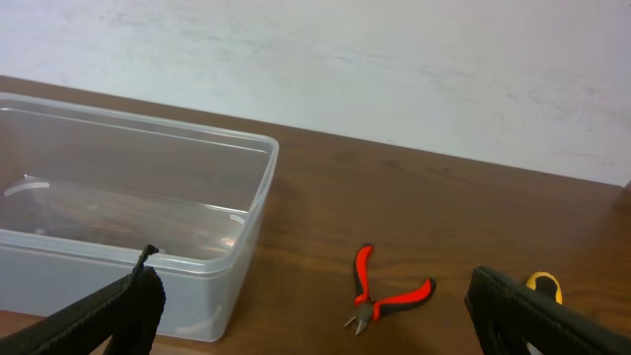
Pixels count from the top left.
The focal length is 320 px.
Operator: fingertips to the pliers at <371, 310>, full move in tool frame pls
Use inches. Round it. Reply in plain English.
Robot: 2 in right, 6 in down and 6 in forward in the hand's frame.
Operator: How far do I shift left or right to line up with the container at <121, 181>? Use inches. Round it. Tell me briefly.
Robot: From here, 9 in left.
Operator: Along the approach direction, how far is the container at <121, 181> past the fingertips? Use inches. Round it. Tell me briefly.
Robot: About 10 in along the axis.
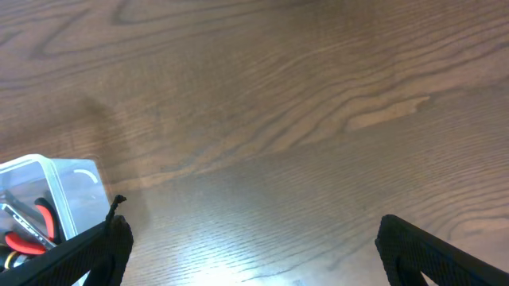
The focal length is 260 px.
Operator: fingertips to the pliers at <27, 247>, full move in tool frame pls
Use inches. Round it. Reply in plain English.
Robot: 13 in left, 9 in down and 8 in forward in the hand's frame.
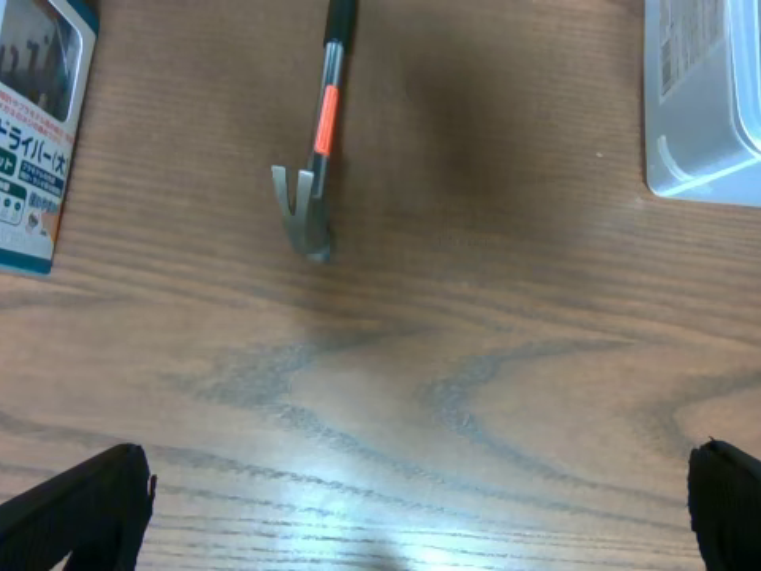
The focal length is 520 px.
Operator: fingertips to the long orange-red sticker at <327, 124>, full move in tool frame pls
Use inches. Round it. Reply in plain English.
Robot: 2 in left, 1 in up and 7 in forward in the hand's frame.
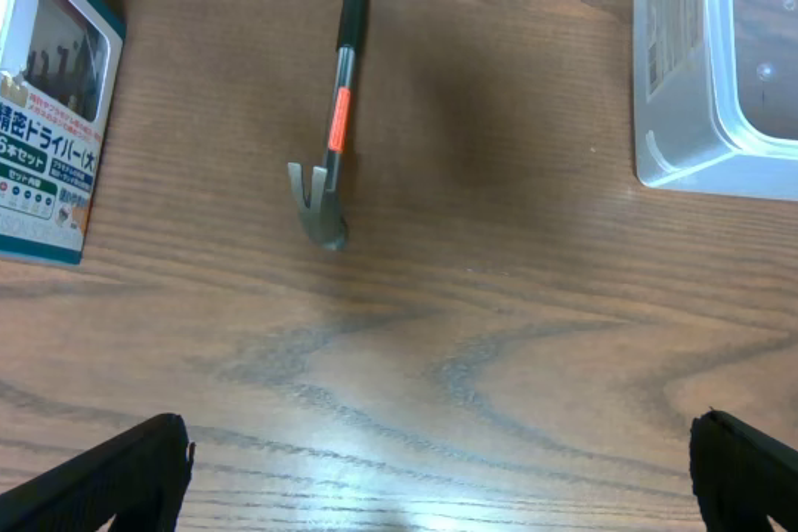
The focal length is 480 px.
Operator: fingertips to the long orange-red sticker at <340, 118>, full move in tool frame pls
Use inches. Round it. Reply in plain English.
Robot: 2 in left, 1 in up and 7 in forward in the hand's frame.
